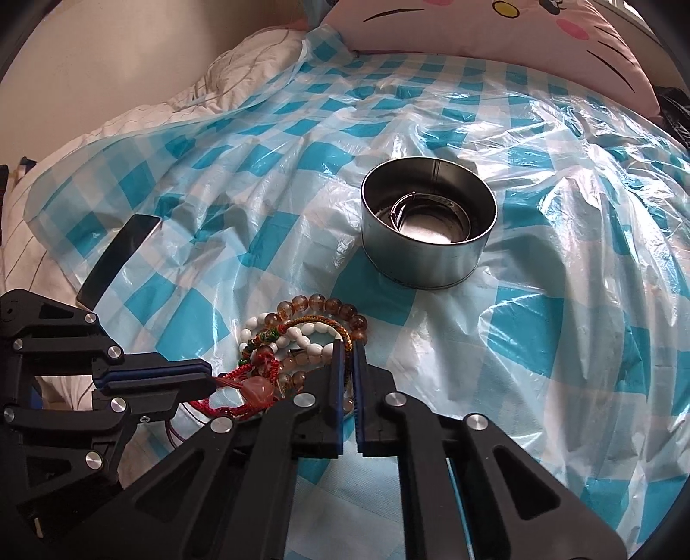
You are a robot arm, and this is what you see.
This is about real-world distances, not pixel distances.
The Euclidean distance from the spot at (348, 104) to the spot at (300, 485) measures 21.1 inches.
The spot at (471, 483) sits 1.9 inches from the camera.
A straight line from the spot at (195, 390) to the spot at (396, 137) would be 12.1 inches long.
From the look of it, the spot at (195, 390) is 3.9 inches from the camera.
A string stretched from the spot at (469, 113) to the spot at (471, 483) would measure 17.7 inches.
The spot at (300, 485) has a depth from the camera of 4.3 inches.
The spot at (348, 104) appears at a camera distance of 16.4 inches.
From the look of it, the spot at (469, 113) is 12.7 inches from the camera.
